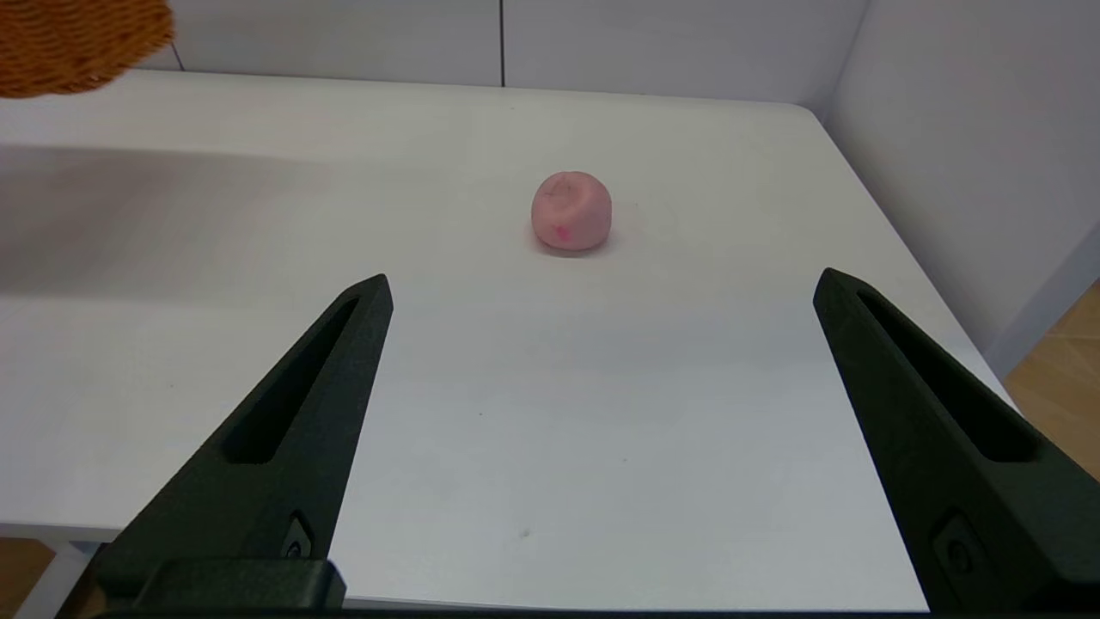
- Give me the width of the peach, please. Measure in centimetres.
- 6.0 cm
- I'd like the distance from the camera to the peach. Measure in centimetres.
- 40.4 cm
